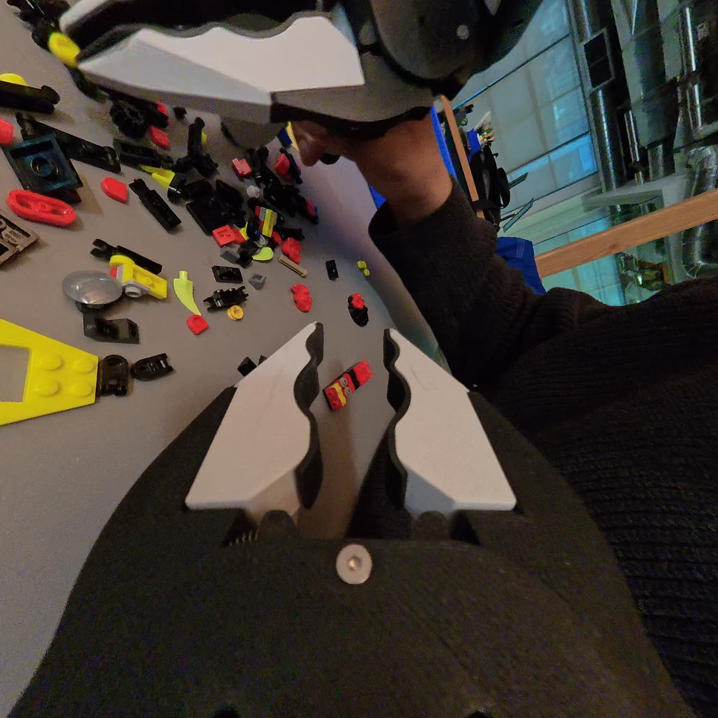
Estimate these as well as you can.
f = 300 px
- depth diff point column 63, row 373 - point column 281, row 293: -10.8 centimetres
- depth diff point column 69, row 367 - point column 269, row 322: -8.9 centimetres
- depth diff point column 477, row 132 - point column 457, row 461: 209.3 centimetres
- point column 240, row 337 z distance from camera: 16.4 centimetres
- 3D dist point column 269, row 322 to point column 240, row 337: 2.6 centimetres
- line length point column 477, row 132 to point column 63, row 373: 280.1 centimetres
